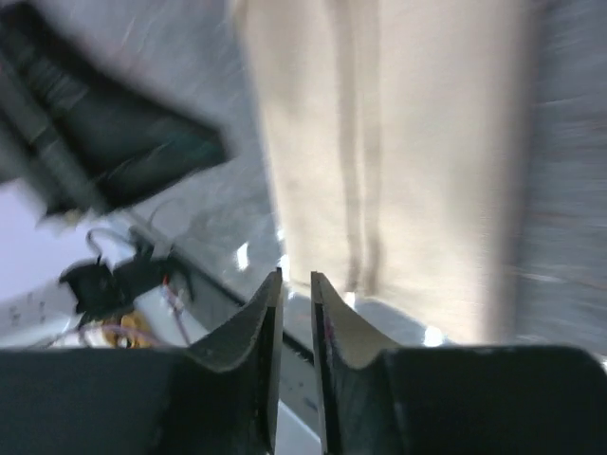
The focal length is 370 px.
Work out how far the spot at pixel (x=553, y=125) is from the camera's viewpoint. Round it.
Measured from the camera, the spot at pixel (x=553, y=125) is 15 cm away.
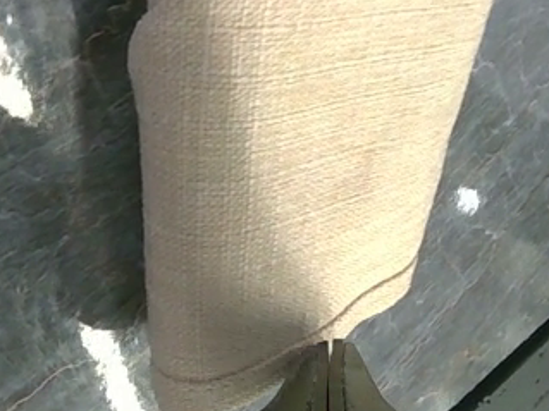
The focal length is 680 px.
Work out how far the spot at pixel (x=209, y=88) is from the camera's viewpoint. Round it.
Measured from the camera, the spot at pixel (x=209, y=88) is 11 cm away.
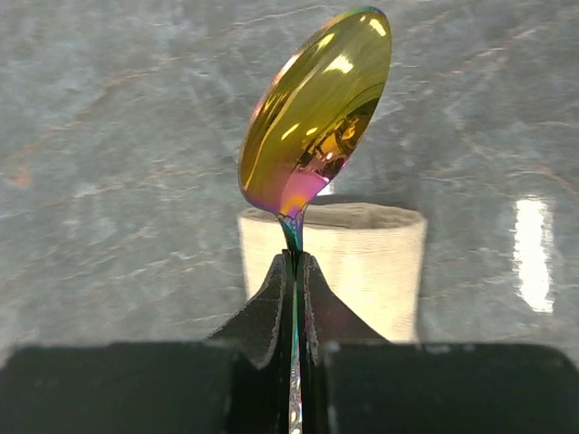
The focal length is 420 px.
Work out how far the spot at pixel (x=558, y=30) is from the camera's viewpoint. Round it.
Measured from the camera, the spot at pixel (x=558, y=30) is 18 cm away.
